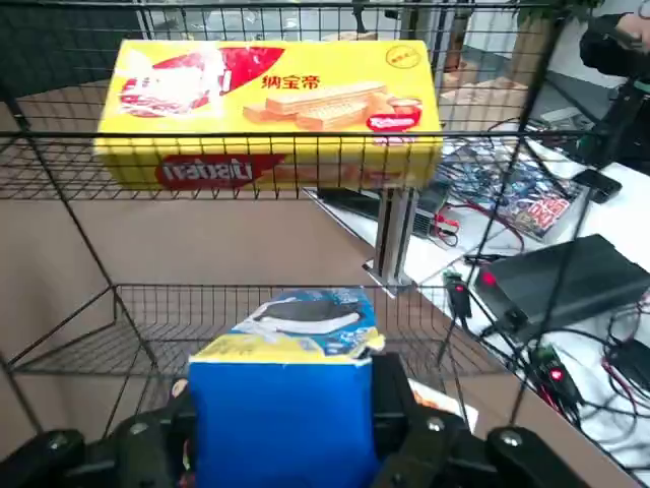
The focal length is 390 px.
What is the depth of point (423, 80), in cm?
23.9
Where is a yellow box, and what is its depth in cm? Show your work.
Position in the image: (229, 112)
Endpoints: (102, 115), (438, 115)
Apparent size = 438 - 102 = 336 px
True size ≈ 19.7 cm
Depth = focal length × true size / apparent size = 390 × 19.7 / 336 = 22.9 cm
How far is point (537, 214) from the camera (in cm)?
78.7
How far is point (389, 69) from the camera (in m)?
0.245
